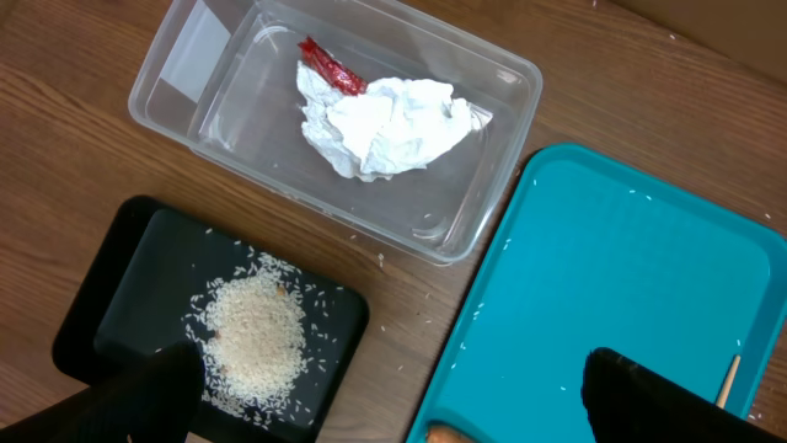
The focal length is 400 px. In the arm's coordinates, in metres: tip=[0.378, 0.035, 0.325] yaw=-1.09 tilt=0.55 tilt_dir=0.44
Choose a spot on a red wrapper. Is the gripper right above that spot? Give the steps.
Red wrapper: pixel (340, 78)
Where the gripper would land: (384, 282)
Offset right in the picture ≈ -0.048 m
Offset up in the picture ≈ 0.201 m
Picture right, in the arm's axes = (cos(yaw), sin(yaw)) = (cos(-1.09), sin(-1.09)) = (0.462, -0.887)
Picture up, in the arm's axes = (-sin(yaw), cos(yaw)) = (0.887, 0.462)
Move = offset right × picture right + offset up × picture up = -0.048 × (0.462, -0.887) + 0.201 × (0.887, 0.462) = (0.156, 0.135) m
New position = tip + move = (0.378, 0.035) + (0.156, 0.135) = (0.534, 0.170) m
Distance to move = √(0.156² + 0.135²) = 0.206 m
Lined up (within 0.02 m)? 0.206 ≥ 0.02, so no
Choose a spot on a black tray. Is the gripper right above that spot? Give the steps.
Black tray: pixel (162, 256)
Where the gripper would land: (384, 282)
Offset right in the picture ≈ -0.237 m
Offset up in the picture ≈ 0.024 m
Picture right, in the arm's axes = (cos(yaw), sin(yaw)) = (cos(-1.09), sin(-1.09)) = (0.462, -0.887)
Picture up, in the arm's axes = (-sin(yaw), cos(yaw)) = (0.887, 0.462)
Move = offset right × picture right + offset up × picture up = -0.237 × (0.462, -0.887) + 0.024 × (0.887, 0.462) = (-0.088, 0.221) m
New position = tip + move = (0.378, 0.035) + (-0.088, 0.221) = (0.290, 0.256) m
Distance to move = √((-0.088)² + 0.221²) = 0.238 m
Lined up (within 0.02 m)? 0.238 ≥ 0.02, so no
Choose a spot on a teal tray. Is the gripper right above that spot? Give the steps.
Teal tray: pixel (627, 268)
Where the gripper would land: (384, 282)
Offset right in the picture ≈ 0.258 m
Offset up in the picture ≈ 0.017 m
Picture right, in the arm's axes = (cos(yaw), sin(yaw)) = (cos(-1.09), sin(-1.09)) = (0.462, -0.887)
Picture up, in the arm's axes = (-sin(yaw), cos(yaw)) = (0.887, 0.462)
Move = offset right × picture right + offset up × picture up = 0.258 × (0.462, -0.887) + 0.017 × (0.887, 0.462) = (0.134, -0.221) m
New position = tip + move = (0.378, 0.035) + (0.134, -0.221) = (0.512, -0.186) m
Distance to move = √(0.134² + (-0.221)²) = 0.258 m
Lined up (within 0.02 m)? 0.258 ≥ 0.02, so no
